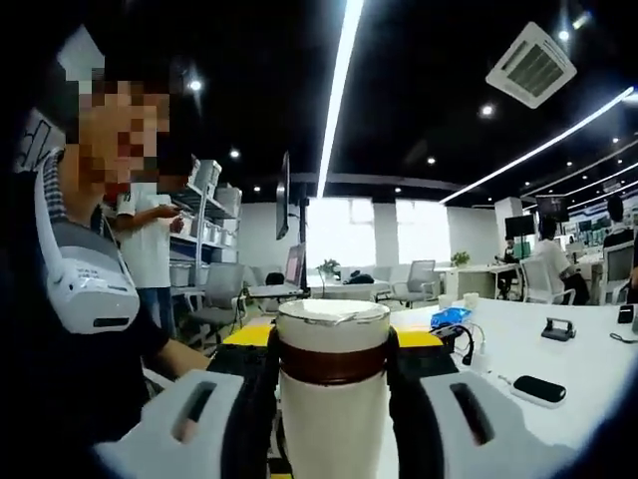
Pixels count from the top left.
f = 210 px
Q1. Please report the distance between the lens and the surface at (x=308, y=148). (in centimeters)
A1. It's 326.9 cm away.

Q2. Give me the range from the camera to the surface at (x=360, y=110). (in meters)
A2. I'd say 2.438 m.

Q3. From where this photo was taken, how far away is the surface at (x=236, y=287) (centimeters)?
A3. It's about 191.3 cm away.

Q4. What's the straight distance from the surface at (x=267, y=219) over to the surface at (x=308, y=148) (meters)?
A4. About 2.073 m.

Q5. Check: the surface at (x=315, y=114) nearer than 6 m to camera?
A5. yes

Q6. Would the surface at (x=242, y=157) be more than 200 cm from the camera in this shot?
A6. yes

